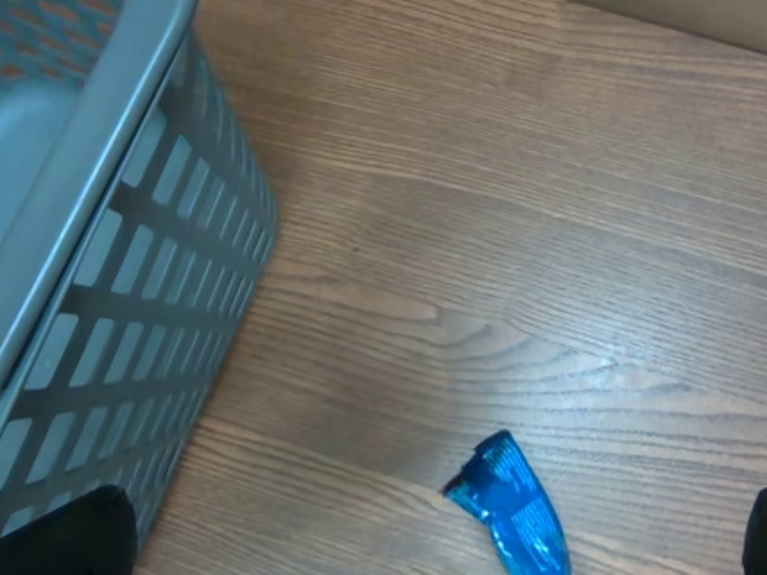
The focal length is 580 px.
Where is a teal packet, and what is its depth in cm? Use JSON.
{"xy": [493, 489], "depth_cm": 38.0}
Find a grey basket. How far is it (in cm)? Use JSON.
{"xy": [67, 208], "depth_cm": 15.1}
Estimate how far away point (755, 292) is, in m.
0.42
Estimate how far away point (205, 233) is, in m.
0.29
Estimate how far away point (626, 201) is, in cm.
42.9
